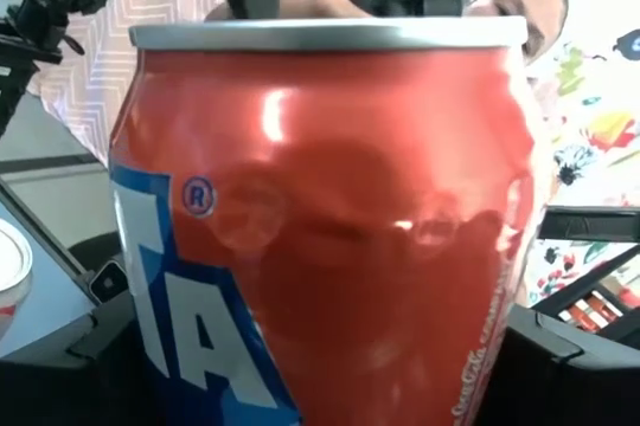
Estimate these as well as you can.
> What's the camera depth reading for the red canned beverage at 330,199? No need to be exact.
about 5 centimetres
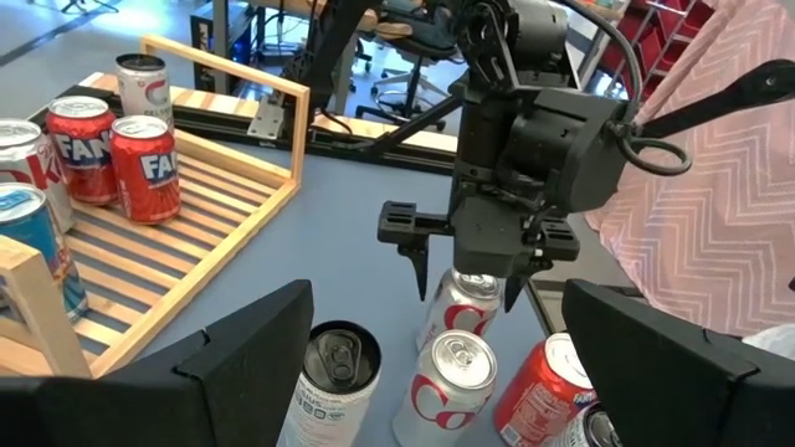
> What's the camera depth reading for the silver Coke can at 465,304? No need to be exact.
about 38 centimetres
